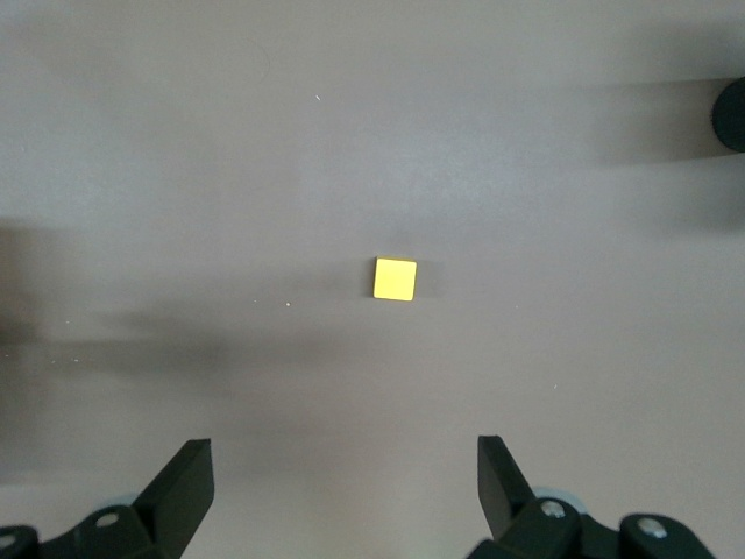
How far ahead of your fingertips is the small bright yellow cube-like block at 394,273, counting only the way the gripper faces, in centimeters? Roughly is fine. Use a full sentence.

The gripper's remaining advance to be level with the small bright yellow cube-like block at 394,273 is 40 centimeters.

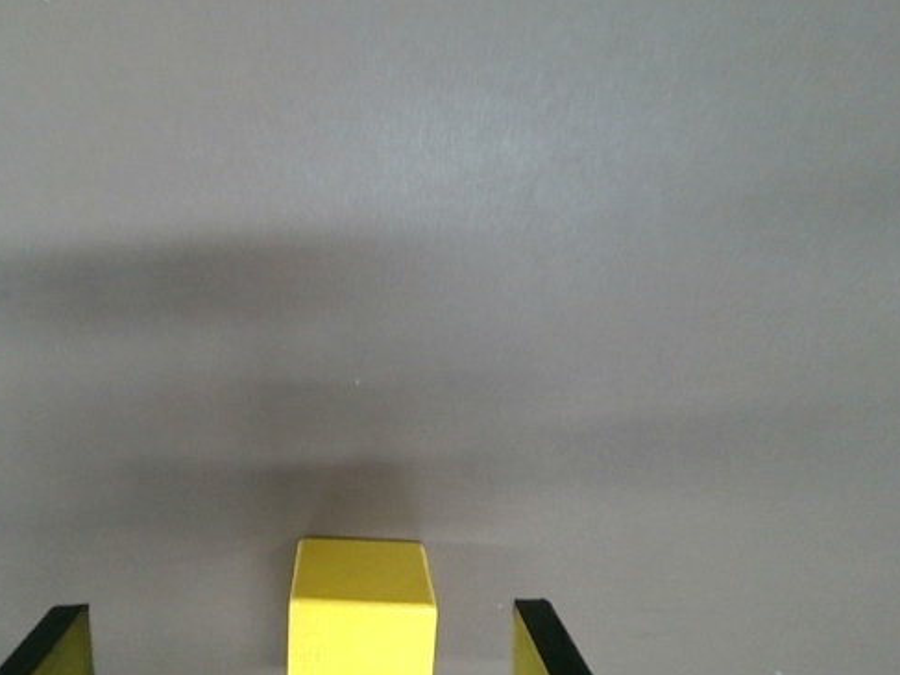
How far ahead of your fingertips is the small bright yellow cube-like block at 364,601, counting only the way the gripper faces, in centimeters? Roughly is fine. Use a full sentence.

The gripper's remaining advance to be level with the small bright yellow cube-like block at 364,601 is 6 centimeters.

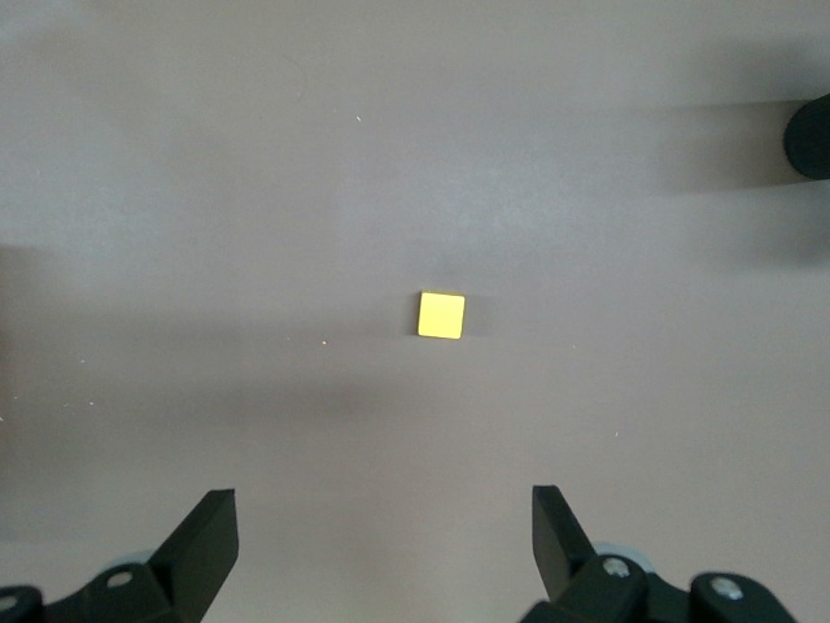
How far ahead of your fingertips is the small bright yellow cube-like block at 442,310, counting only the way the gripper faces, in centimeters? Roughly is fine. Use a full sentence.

The gripper's remaining advance to be level with the small bright yellow cube-like block at 442,310 is 42 centimeters.

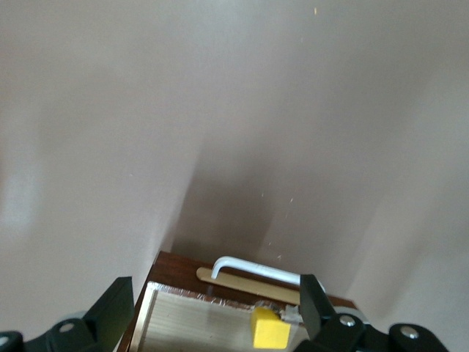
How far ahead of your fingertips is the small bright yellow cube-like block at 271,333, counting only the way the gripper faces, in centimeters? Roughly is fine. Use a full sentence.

The gripper's remaining advance to be level with the small bright yellow cube-like block at 271,333 is 21 centimeters.

